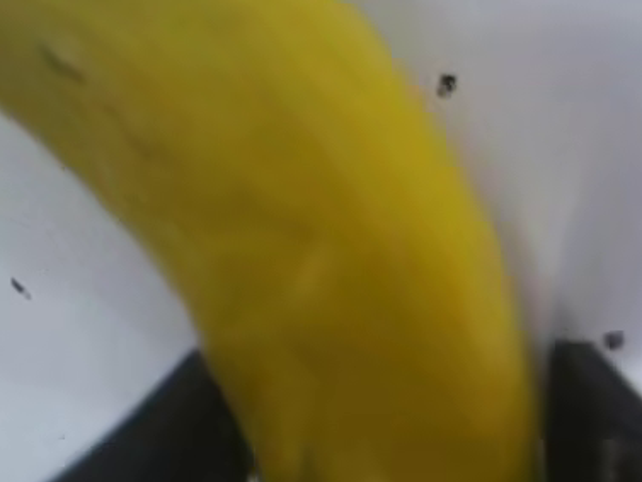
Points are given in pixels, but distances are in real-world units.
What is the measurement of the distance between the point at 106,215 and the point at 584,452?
0.245 ft

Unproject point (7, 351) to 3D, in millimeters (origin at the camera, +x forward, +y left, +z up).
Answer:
(142, 48, -17)

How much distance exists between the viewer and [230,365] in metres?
0.102

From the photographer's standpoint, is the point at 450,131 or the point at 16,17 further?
the point at 450,131

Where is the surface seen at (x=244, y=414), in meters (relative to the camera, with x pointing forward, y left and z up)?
(0.103, 0.009, -0.020)

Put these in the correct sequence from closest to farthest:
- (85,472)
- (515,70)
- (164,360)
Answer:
(85,472)
(515,70)
(164,360)

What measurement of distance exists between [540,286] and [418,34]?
4.0cm

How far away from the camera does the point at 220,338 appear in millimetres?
102

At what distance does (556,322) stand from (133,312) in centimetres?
6.3

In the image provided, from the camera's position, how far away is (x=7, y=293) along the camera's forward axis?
0.455 ft

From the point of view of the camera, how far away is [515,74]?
115 millimetres

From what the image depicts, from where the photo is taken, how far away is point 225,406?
0.347ft

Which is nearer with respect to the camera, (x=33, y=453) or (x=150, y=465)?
(x=150, y=465)

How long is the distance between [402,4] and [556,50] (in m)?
0.021

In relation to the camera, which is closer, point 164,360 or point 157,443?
point 157,443

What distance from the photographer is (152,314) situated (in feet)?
0.445

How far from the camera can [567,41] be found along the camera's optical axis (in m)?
0.113

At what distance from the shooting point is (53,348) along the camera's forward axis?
0.460ft

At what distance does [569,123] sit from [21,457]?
99 mm

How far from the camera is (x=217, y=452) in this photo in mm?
105

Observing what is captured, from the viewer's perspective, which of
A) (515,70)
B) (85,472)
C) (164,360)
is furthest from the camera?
(164,360)

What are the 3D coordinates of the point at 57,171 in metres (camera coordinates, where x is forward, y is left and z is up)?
(0.132, 0.038, 0.010)

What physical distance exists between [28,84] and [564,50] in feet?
0.219
